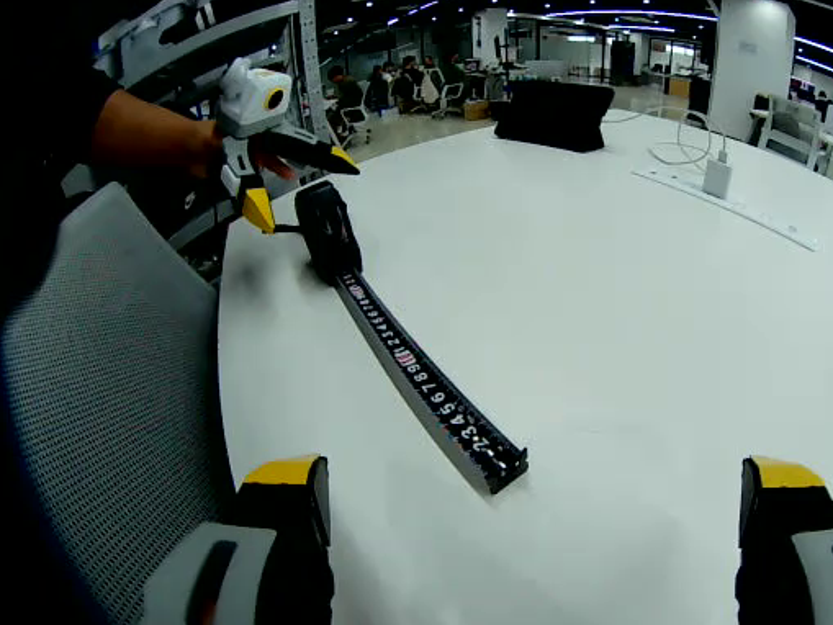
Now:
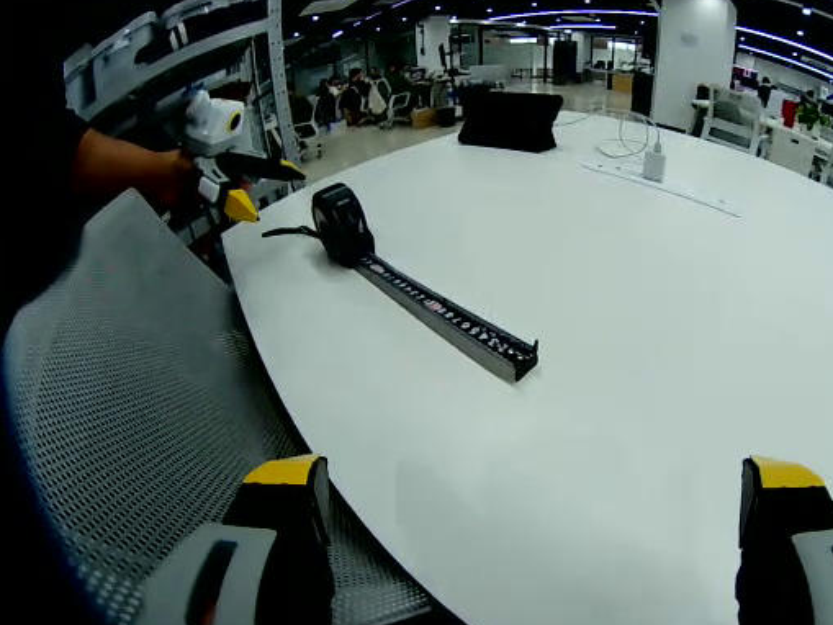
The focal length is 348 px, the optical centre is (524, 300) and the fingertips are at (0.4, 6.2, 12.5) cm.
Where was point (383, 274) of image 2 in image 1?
[362, 300]
